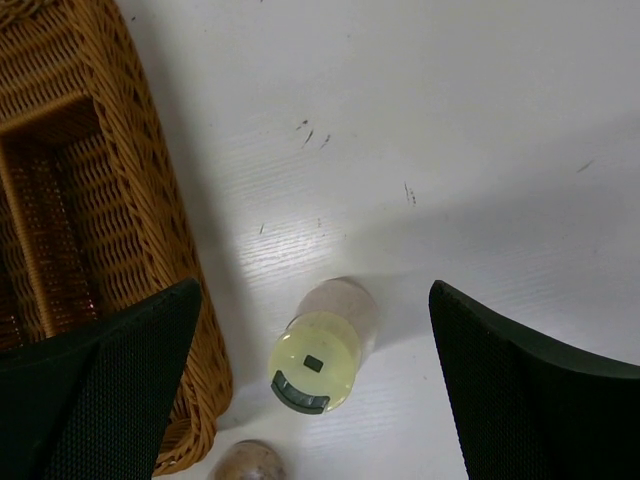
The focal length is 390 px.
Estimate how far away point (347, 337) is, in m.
0.21
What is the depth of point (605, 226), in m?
0.27
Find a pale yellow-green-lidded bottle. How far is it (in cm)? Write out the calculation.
Position in the image: (323, 349)
Endpoints: (290, 325), (358, 367)
Apparent span = sqrt((358 - 290)**2 + (367 - 325)**2) = 80 px
Real span ~ 4.1 cm
Distance = focal length * real span / apparent span = 390 * 4.1 / 80 = 20.0 cm
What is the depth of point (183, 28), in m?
0.31
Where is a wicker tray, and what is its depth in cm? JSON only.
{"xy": [96, 239], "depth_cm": 32.6}
